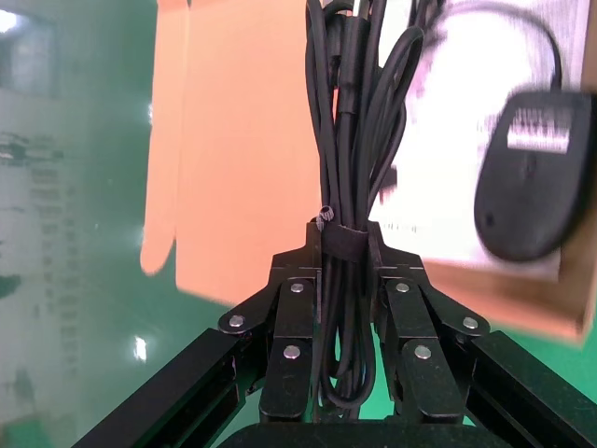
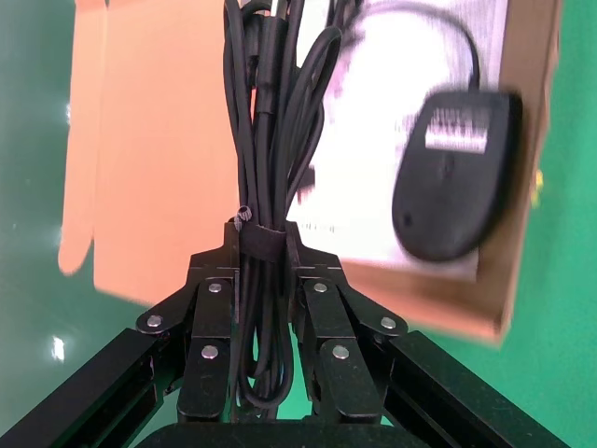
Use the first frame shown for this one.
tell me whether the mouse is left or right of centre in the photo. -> right
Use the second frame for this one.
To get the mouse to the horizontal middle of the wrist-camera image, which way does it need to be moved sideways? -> left
